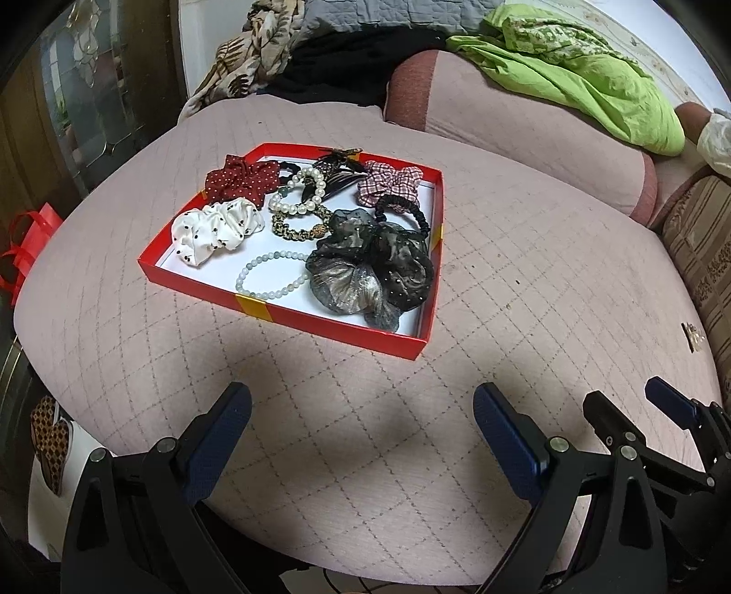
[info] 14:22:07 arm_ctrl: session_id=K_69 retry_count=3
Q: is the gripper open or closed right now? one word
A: open
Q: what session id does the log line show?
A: the session id in the log is K_69.
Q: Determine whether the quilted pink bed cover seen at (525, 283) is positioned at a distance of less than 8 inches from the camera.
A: No.
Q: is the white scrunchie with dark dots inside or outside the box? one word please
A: inside
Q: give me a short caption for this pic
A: hair accessories and bracelets in a red-edged box
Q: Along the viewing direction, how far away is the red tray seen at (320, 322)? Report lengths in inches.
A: Approx. 7.6 inches.
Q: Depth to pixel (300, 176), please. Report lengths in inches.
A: Approx. 11.3 inches.
